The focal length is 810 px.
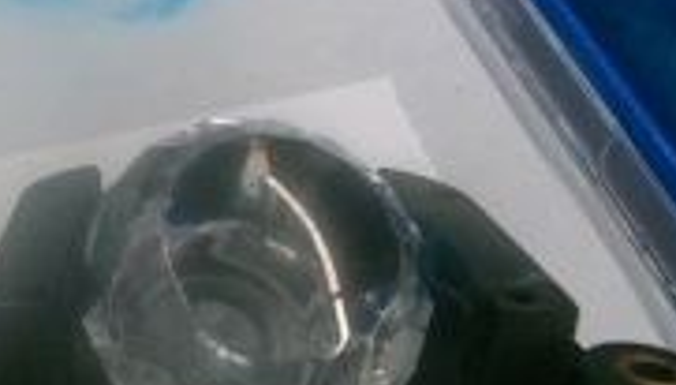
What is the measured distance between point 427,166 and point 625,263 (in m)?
0.045

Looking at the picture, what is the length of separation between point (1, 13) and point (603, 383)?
0.434ft

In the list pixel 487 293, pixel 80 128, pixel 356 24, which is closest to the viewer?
pixel 487 293

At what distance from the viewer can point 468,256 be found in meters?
0.087

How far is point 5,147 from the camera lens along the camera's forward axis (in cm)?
14.2

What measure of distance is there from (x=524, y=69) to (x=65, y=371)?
0.144 meters

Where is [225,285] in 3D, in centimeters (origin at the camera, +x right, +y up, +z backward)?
(-1.2, -1.0, -8.4)

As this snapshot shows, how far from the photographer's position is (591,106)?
18.3cm

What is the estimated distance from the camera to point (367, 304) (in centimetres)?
8.6

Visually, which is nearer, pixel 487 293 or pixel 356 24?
pixel 487 293

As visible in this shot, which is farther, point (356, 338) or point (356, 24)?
point (356, 24)

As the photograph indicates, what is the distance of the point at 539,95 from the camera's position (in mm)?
193

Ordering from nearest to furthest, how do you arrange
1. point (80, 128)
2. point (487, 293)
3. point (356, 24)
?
point (487, 293) → point (80, 128) → point (356, 24)

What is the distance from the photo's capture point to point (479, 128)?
18.4cm

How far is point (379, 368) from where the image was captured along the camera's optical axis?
0.085 meters

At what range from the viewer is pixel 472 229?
0.093 metres

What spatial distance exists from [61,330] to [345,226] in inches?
1.26

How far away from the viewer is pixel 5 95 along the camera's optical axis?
147mm

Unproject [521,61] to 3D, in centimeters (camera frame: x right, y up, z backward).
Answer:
(3.9, 2.9, -19.6)

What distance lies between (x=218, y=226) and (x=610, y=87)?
120 millimetres

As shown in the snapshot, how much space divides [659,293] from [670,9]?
6.7cm

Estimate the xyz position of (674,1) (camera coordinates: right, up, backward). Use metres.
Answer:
(0.074, 0.043, -0.204)

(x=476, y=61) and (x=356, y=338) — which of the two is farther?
(x=476, y=61)
